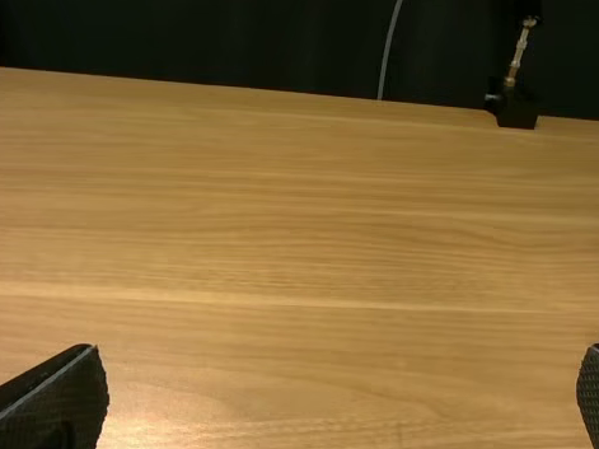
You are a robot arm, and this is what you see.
**Question:** Camera-to-point 267,112 range?
**Answer:** 54.9 cm

**Question:** Let me know the depth of point 74,327.
**Answer:** 29.1 cm

**Question:** Calculate the distance from point 598,374 to point 38,405.
**Answer:** 8.1 cm

**Question:** Determine the distance from point 74,327 to point 438,167.
**Answer:** 34.1 cm

**Question:** For this image, determine the depth of point 38,405.
**Answer:** 7.0 cm

**Question:** For point 562,181 and point 471,358, which is farther from the camera?
**Answer:** point 562,181

**Question:** Need the closer of point 598,374 and point 438,167 to the camera.
**Answer:** point 598,374

